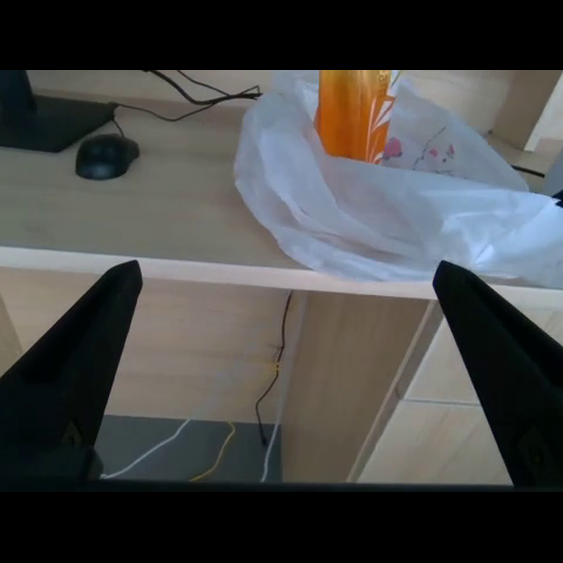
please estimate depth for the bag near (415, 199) 22.3 cm
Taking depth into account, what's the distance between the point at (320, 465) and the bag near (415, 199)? 60.6 cm
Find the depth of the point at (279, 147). 29.3 cm
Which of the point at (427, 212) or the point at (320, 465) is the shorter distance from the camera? the point at (427, 212)
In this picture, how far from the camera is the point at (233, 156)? 49.1 cm
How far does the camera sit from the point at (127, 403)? 115.4 cm
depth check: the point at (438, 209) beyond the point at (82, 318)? yes
